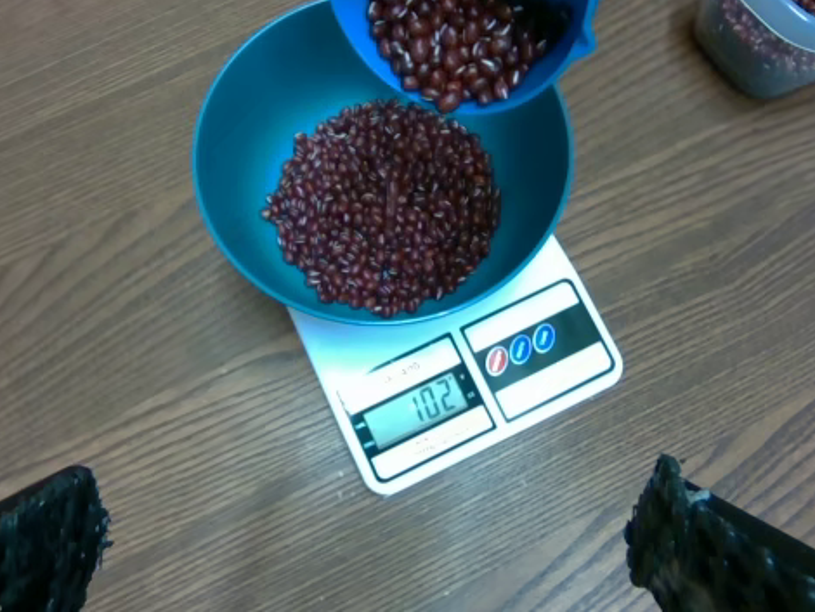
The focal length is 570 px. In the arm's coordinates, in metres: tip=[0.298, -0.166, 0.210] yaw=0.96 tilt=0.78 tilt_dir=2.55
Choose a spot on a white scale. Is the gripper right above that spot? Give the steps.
White scale: pixel (439, 385)
Where the gripper would land: (385, 494)
Offset right in the picture ≈ 0.028 m
Offset up in the picture ≈ 0.055 m
Picture right, in the arm's axes = (cos(yaw), sin(yaw)) = (cos(0.96), sin(0.96)) = (0.574, 0.819)
Picture up, in the arm's axes = (-sin(yaw), cos(yaw)) = (-0.819, 0.574)
Move = offset right × picture right + offset up × picture up = 0.028 × (0.574, 0.819) + 0.055 × (-0.819, 0.574) = (-0.029, 0.055) m
Target = tip + move = (0.298, -0.166) + (-0.029, 0.055) = (0.269, -0.111) m
Length of the move = √((-0.029)² + 0.055²) = 0.062 m
Lined up (within 0.02 m)? 0.062 ≥ 0.02, so no
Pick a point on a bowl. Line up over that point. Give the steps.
Bowl: pixel (293, 75)
Where the gripper would land: (385, 494)
Offset right in the picture ≈ -0.047 m
Offset up in the picture ≈ 0.206 m
Picture right, in the arm's axes = (cos(yaw), sin(yaw)) = (cos(0.96), sin(0.96)) = (0.574, 0.819)
Picture up, in the arm's axes = (-sin(yaw), cos(yaw)) = (-0.819, 0.574)
Move = offset right × picture right + offset up × picture up = -0.047 × (0.574, 0.819) + 0.206 × (-0.819, 0.574) = (-0.196, 0.080) m
Target = tip + move = (0.298, -0.166) + (-0.196, 0.080) = (0.102, -0.086) m
Length of the move = √((-0.196)² + 0.080²) = 0.212 m
Lined up already (within 0.02 m)? 0.212 ≥ 0.02, so no
